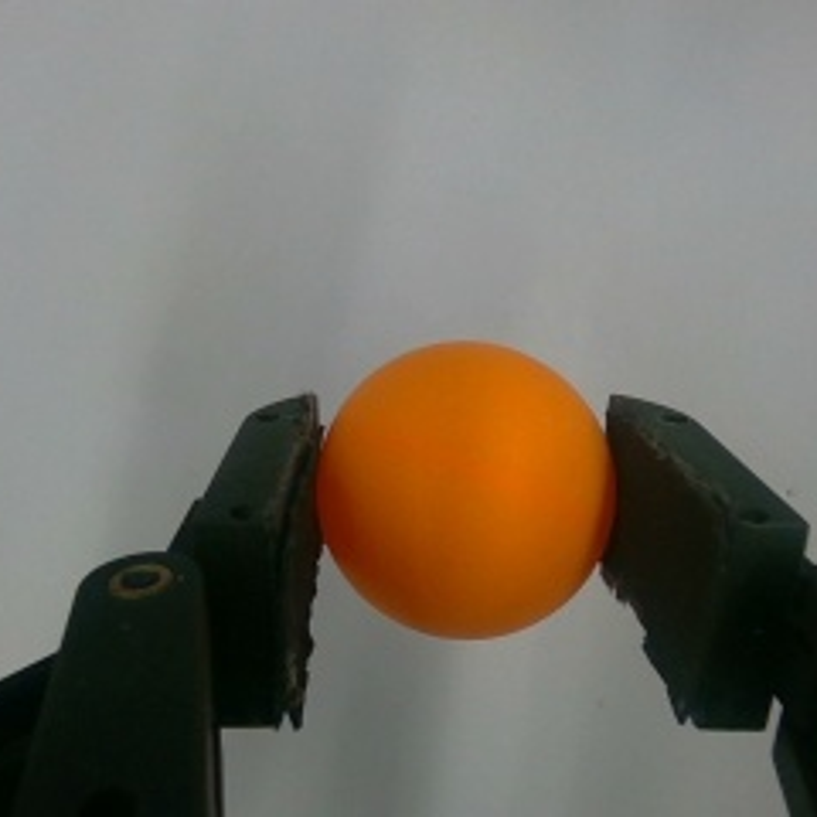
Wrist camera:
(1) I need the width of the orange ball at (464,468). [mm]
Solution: 33 millimeters
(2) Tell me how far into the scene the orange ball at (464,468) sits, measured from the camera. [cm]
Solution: 7.6 centimeters
